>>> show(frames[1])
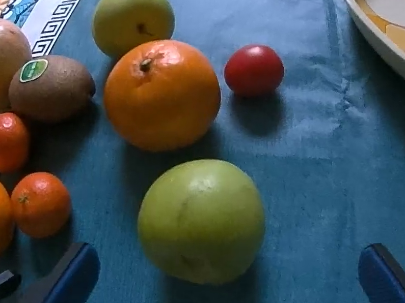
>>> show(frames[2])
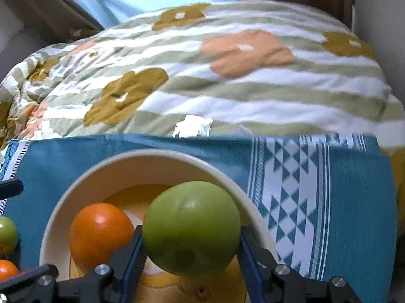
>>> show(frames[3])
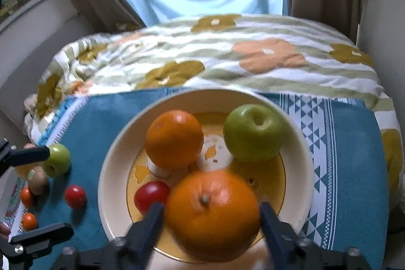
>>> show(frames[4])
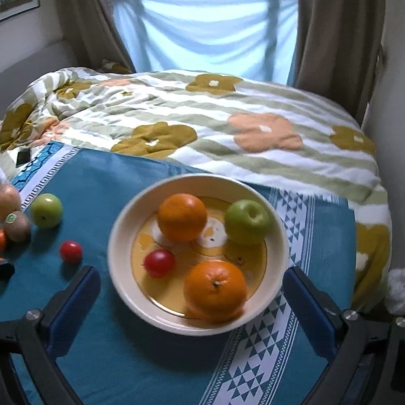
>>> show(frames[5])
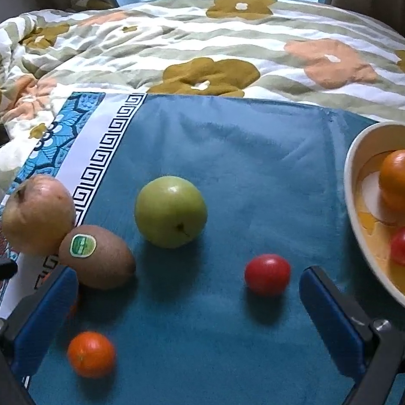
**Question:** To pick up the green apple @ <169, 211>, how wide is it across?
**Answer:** around 2.1 inches

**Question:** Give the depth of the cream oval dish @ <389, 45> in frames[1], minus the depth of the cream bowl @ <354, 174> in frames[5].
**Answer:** -2.1 inches

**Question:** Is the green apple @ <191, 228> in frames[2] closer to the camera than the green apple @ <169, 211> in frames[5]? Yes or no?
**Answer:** yes

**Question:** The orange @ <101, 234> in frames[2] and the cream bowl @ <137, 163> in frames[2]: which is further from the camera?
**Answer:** the cream bowl

